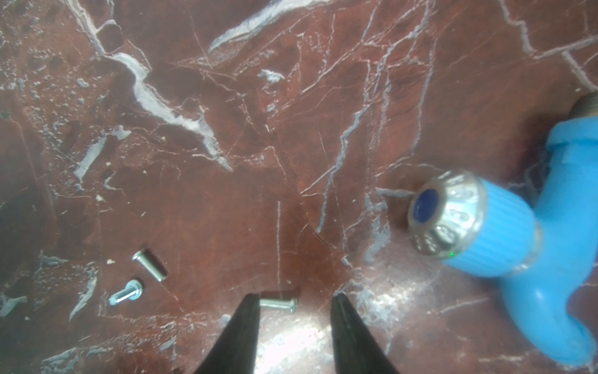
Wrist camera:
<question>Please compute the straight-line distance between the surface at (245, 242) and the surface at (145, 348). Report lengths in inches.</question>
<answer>Around 3.6 in</answer>
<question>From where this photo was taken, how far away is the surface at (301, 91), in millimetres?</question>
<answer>Around 127 mm</answer>
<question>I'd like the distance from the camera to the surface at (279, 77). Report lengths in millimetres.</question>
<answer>Around 129 mm</answer>
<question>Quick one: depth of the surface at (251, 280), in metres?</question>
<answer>Around 0.126 m</answer>
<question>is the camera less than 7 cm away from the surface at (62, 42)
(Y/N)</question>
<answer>N</answer>
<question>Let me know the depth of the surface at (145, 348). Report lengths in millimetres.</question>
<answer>Around 133 mm</answer>
